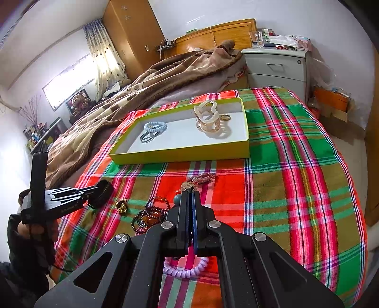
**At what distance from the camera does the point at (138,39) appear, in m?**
That's 1.435 meters.

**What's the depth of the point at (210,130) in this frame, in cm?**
Somewhere near 26.0 centimeters.

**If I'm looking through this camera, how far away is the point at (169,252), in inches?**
It's roughly 2.5 inches from the lens.

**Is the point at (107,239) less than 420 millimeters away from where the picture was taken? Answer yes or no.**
Yes.

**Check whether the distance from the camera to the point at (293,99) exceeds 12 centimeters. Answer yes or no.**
Yes.

